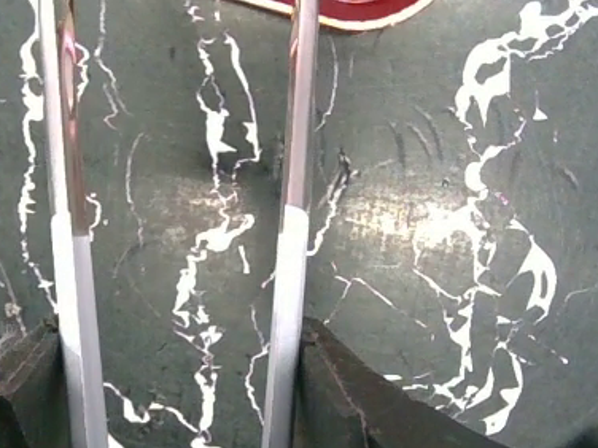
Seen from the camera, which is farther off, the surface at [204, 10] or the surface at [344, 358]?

The surface at [204, 10]

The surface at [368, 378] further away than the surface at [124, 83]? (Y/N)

N

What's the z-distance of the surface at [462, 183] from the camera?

0.250 m

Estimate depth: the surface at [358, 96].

0.240 m

